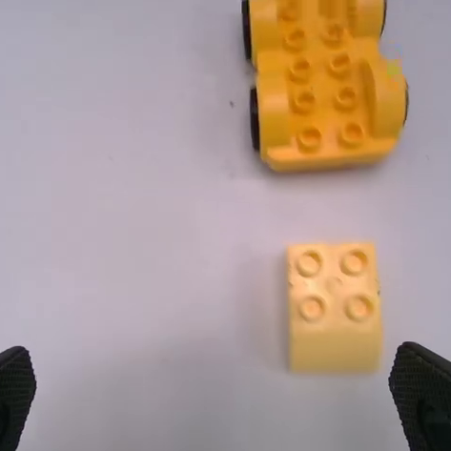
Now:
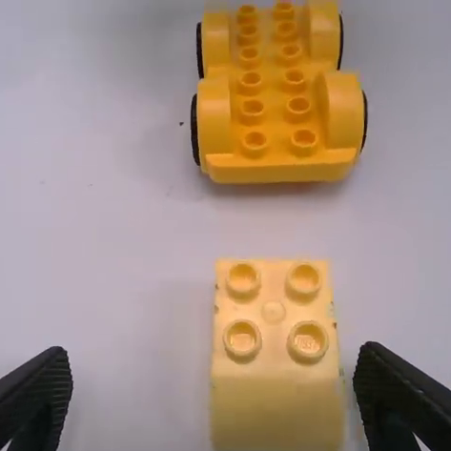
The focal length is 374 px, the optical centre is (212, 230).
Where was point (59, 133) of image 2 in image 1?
[121, 118]
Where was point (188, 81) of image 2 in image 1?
[230, 52]
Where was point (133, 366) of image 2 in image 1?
[224, 321]
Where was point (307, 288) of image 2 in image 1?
[358, 267]
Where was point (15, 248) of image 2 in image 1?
[111, 232]
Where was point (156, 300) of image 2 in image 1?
[234, 270]
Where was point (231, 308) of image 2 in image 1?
[302, 284]
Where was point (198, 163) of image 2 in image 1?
[257, 151]
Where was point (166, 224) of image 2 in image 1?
[232, 204]
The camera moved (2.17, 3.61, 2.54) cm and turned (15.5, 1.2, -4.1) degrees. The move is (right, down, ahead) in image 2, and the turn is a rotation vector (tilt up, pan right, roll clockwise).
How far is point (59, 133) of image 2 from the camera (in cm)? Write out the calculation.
Same point in image 1: (121, 118)
Lens distortion: small
Corrected for the turn = (121, 118) rotated by (-15.5, -1.2, 4.1) degrees = (121, 216)
Parallax in y = 216 − 133 = 83 px
Pixels from centre = 216 − 230 = -14 px
Depth = (focal length × move down − pixels from centre × move ahead) / parallax = (374 × 3.61 − (-14) × 2.54) / 83 = (1350.14 − (-35.56)) / 83 = 1385.7 / 83 = 16.7 cm
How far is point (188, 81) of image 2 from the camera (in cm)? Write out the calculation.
Same point in image 1: (230, 52)
Lens distortion: small
Corrected for the turn = (230, 52) rotated by (-15.5, -1.2, 4.1) degrees = (229, 166)
Parallax in y = 166 − 81 = 85 px
Pixels from centre = 166 − 230 = -64 px
Depth = (focal length × move down − pixels from centre × move ahead) / parallax = (374 × 3.61 − (-64) × 2.54) / 85 = (1350.14 − (-162.56)) / 85 = 1512.7 / 85 = 17.8 cm
